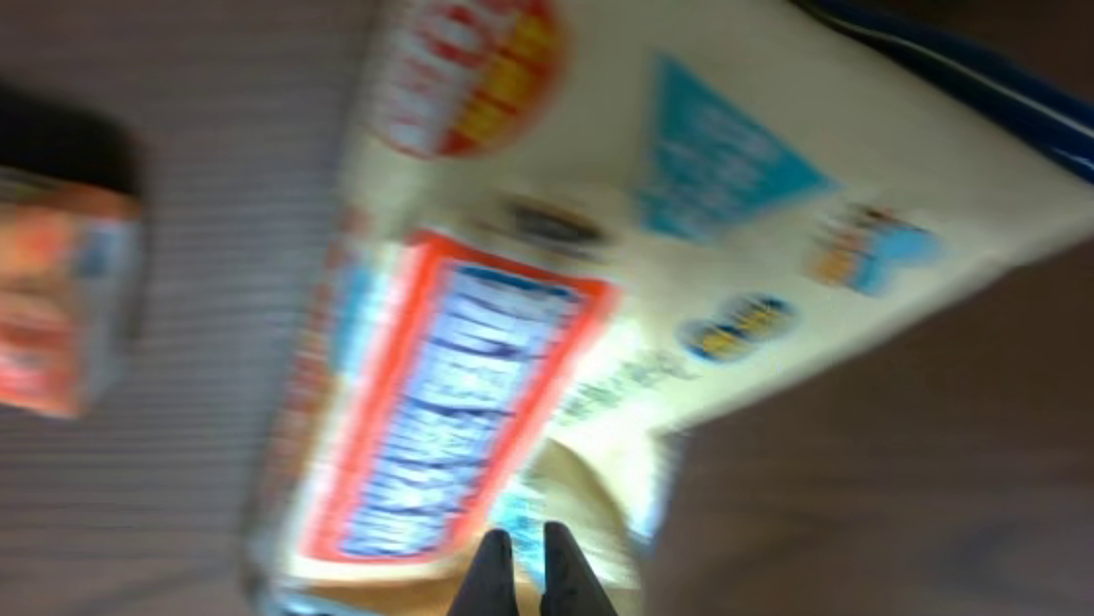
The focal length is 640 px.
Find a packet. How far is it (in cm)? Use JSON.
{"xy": [14, 241], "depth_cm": 13.1}
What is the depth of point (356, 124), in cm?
15.1
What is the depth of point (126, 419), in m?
0.187
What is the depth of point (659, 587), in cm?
22.5
